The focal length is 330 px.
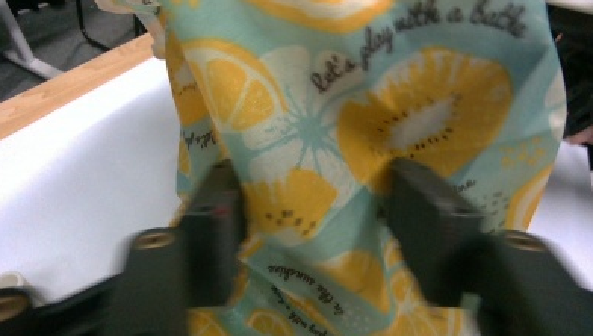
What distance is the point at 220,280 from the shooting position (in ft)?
0.250

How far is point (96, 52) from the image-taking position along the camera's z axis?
1.570 m

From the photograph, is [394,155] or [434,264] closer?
[434,264]

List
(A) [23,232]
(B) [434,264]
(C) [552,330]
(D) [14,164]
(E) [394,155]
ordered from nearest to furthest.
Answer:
1. (C) [552,330]
2. (B) [434,264]
3. (E) [394,155]
4. (A) [23,232]
5. (D) [14,164]

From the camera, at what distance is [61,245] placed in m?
0.226

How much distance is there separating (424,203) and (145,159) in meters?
0.268

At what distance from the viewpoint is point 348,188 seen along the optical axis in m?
0.095

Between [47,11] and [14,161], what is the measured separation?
6.930 feet

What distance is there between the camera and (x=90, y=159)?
284mm

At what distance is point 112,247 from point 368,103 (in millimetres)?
219

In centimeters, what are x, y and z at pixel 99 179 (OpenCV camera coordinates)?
(-16.6, 1.0, 27.0)

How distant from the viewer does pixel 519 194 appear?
0.340ft

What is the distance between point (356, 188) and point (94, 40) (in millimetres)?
1961

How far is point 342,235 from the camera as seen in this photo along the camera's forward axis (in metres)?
0.097

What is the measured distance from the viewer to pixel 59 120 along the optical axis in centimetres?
31.5

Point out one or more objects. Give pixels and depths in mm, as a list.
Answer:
- bag [391, 118]: 95 mm

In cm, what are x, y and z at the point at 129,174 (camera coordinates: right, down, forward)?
(-14.3, 0.6, 27.7)
